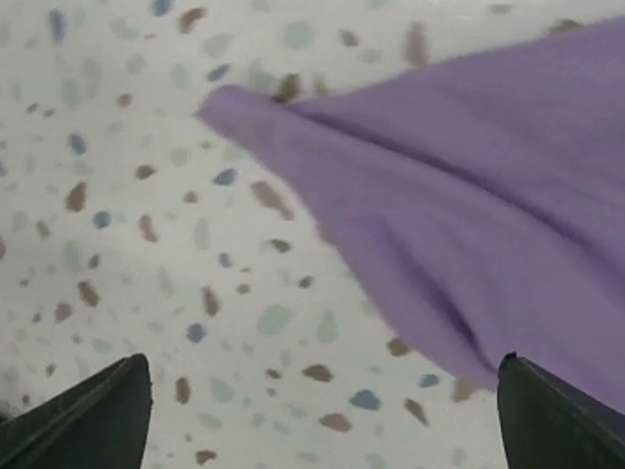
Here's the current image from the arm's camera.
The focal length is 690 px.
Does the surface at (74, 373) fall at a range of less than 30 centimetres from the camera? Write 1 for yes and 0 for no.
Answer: 0
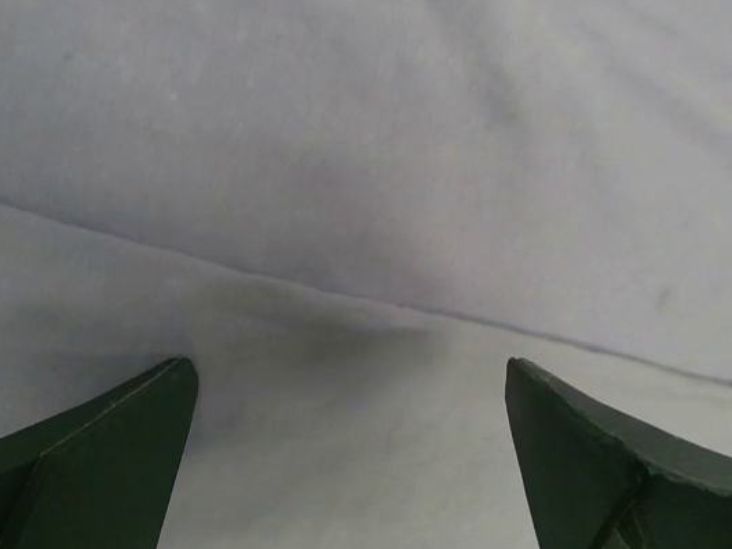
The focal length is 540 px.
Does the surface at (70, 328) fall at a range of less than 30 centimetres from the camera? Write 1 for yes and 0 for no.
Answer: 1
